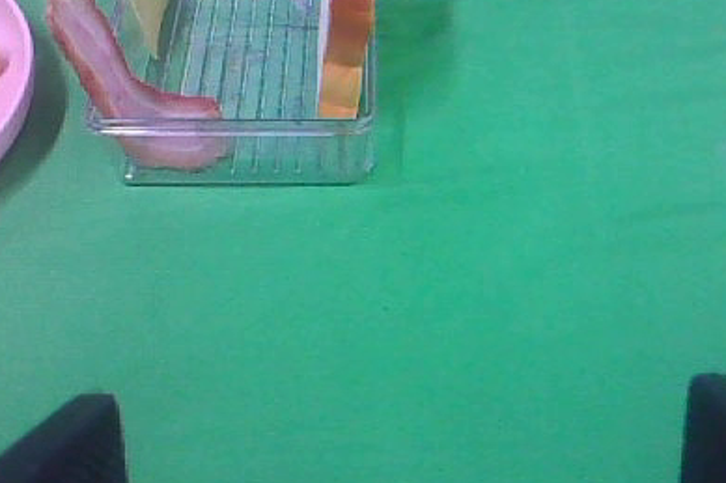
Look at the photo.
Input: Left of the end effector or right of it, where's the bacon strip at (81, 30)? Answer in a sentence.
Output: The lateral correction needed for the bacon strip at (81, 30) is to the left.
